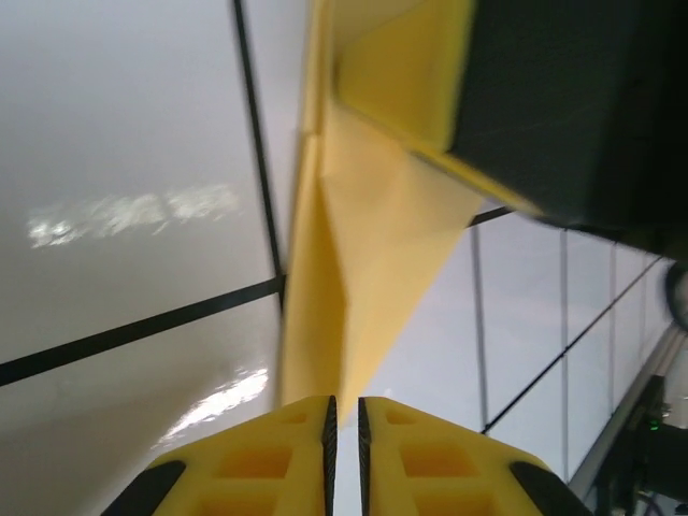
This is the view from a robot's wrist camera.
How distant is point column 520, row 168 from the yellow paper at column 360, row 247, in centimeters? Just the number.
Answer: 5.6
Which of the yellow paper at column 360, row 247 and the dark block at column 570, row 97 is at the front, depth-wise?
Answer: dark block
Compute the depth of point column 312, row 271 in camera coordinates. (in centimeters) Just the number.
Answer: 12.1
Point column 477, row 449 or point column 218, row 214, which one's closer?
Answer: point column 477, row 449
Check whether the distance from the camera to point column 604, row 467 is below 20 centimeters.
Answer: no
